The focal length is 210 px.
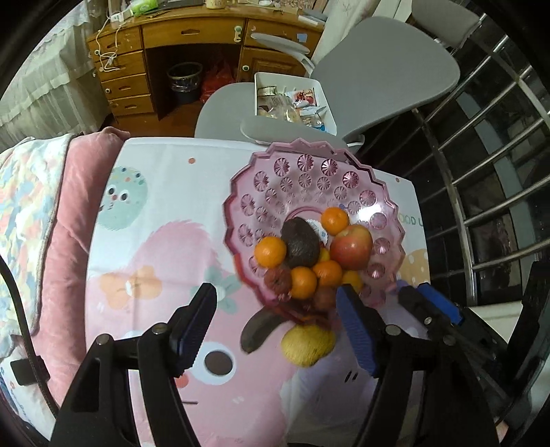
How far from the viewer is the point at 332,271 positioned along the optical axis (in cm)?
26.4

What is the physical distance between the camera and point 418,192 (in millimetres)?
549

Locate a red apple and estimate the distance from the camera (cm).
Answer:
[351,246], 27.0 cm

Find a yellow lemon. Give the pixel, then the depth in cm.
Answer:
[308,344], 22.6 cm

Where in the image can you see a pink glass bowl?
[303,172]

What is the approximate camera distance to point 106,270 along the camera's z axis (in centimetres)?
24.9

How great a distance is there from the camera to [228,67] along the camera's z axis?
3.104 feet

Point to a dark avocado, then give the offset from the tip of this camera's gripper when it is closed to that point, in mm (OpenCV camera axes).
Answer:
[299,242], offset (33, -23, 138)

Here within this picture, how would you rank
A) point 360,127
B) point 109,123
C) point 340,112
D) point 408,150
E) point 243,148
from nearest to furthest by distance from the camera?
point 243,148 → point 360,127 → point 340,112 → point 408,150 → point 109,123

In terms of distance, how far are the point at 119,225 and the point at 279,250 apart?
256 millimetres

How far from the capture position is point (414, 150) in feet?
1.794

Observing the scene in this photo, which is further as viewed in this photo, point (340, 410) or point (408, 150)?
point (408, 150)

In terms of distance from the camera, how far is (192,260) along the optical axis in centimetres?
28.7

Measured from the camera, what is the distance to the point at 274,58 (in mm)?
744

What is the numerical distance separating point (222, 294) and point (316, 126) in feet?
1.881

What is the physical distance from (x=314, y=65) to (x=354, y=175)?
637 mm

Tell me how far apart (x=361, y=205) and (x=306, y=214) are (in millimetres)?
99

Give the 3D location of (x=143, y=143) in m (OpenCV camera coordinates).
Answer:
(-0.248, -0.171, 0.321)

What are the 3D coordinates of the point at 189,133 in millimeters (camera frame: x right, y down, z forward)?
(-497, -591, 1083)

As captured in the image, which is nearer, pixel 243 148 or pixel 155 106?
pixel 243 148

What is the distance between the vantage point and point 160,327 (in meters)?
0.075
